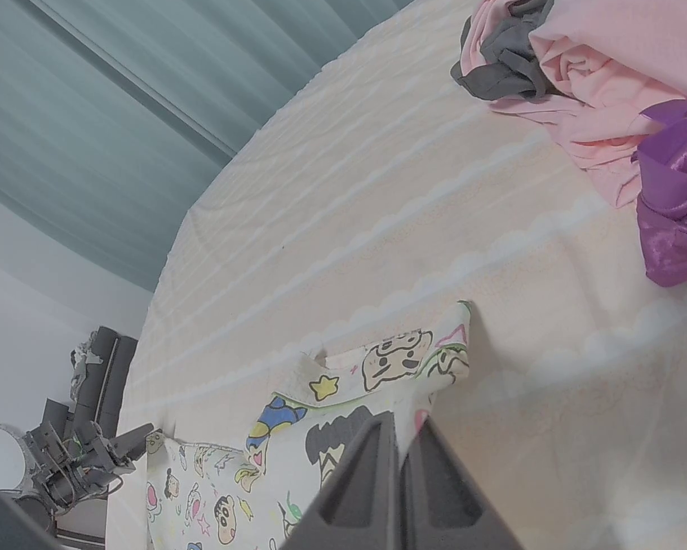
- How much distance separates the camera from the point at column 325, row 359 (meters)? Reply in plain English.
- Relative to the camera, the point at column 325, row 359 sits at a depth of 0.225 metres.
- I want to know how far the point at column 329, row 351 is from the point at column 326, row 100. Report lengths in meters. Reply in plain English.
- Measured in 3D, the distance from the point at column 329, row 351 to the point at column 326, row 100 is 0.578 metres.
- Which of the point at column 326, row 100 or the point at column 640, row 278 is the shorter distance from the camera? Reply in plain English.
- In the depth comparison of the point at column 326, row 100 and the point at column 640, row 278, the closer one is the point at column 640, row 278.
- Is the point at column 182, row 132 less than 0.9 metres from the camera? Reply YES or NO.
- NO
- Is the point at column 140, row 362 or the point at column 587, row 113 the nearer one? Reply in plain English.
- The nearer to the camera, of the point at column 140, row 362 and the point at column 587, row 113, is the point at column 587, row 113.
